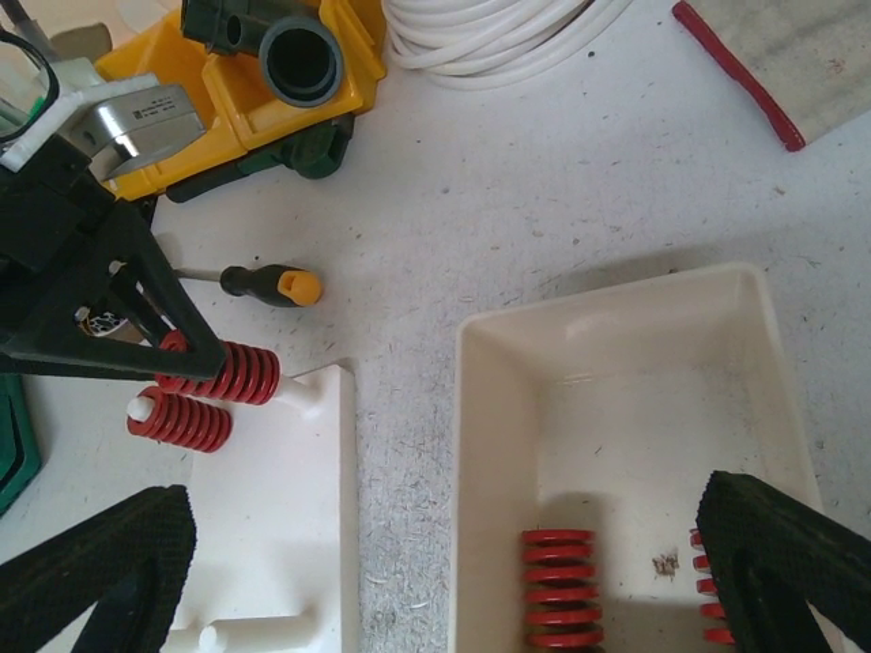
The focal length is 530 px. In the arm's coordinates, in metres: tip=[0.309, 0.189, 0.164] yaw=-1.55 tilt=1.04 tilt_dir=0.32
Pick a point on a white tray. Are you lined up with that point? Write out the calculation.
White tray: at (603, 400)
Going straight down, the gripper lands at: (611, 566)
Error right in the image ≈ 0.007 m
Error up in the image ≈ 0.070 m
Image right, in the arm's axes = (cos(yaw), sin(yaw)) = (cos(-1.55), sin(-1.55)) = (0.021, -1.000)
Image up, in the arm's axes = (-sin(yaw), cos(yaw)) = (1.000, 0.021)
Move = error right × image right + error up × image up = 0.007 × (0.021, -1.000) + 0.070 × (1.000, 0.021) = (0.070, -0.006) m
Target = tip + move = (0.309, 0.189) + (0.070, -0.006) = (0.379, 0.183) m
Length of the move = √(0.070² + (-0.006)²) = 0.070 m
Lined up (within 0.02 m)? 0.070 ≥ 0.02, so no
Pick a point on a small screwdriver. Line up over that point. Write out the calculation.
Small screwdriver: at (282, 286)
Going straight down, the gripper lands at: (611, 566)
Error right in the image ≈ -0.177 m
Error up in the image ≈ 0.172 m
Image right, in the arm's axes = (cos(yaw), sin(yaw)) = (cos(-1.55), sin(-1.55)) = (0.021, -1.000)
Image up, in the arm's axes = (-sin(yaw), cos(yaw)) = (1.000, 0.021)
Move = error right × image right + error up × image up = -0.177 × (0.021, -1.000) + 0.172 × (1.000, 0.021) = (0.168, 0.181) m
Target = tip + move = (0.309, 0.189) + (0.168, 0.181) = (0.477, 0.370) m
Length of the move = √(0.168² + 0.181²) = 0.247 m
Lined up already (within 0.02 m)? 0.247 ≥ 0.02, so no
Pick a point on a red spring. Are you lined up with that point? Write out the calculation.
Red spring: at (564, 615)
Going straight down, the gripper lands at: (611, 566)
Error right in the image ≈ -0.014 m
Error up in the image ≈ -0.018 m
Image right, in the arm's axes = (cos(yaw), sin(yaw)) = (cos(-1.55), sin(-1.55)) = (0.021, -1.000)
Image up, in the arm's axes = (-sin(yaw), cos(yaw)) = (1.000, 0.021)
Move = error right × image right + error up × image up = -0.014 × (0.021, -1.000) + (-0.018) × (1.000, 0.021) = (-0.018, 0.014) m
Target = tip + move = (0.309, 0.189) + (-0.018, 0.014) = (0.291, 0.203) m
Length of the move = √((-0.018)² + 0.014²) = 0.023 m
Lined up (within 0.02 m)? 0.023 ≥ 0.02, so no
